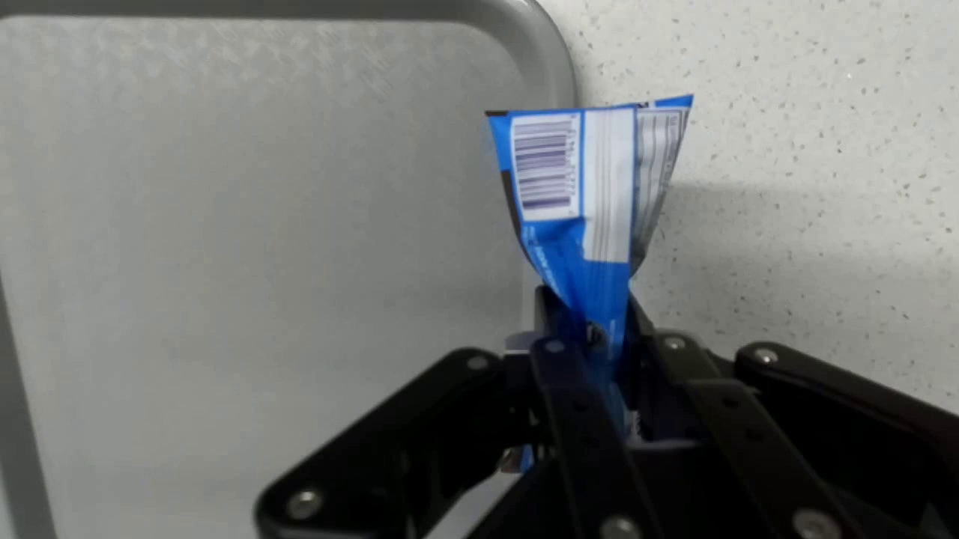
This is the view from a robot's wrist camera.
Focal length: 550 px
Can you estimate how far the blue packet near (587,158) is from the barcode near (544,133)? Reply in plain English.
Approximately 13 mm.
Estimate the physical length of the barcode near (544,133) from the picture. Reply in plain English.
Looks like 27 mm.
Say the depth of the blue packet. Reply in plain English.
138 mm.
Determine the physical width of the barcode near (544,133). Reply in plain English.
My estimate is 17 mm.
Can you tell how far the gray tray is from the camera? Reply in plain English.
273 mm, roughly.
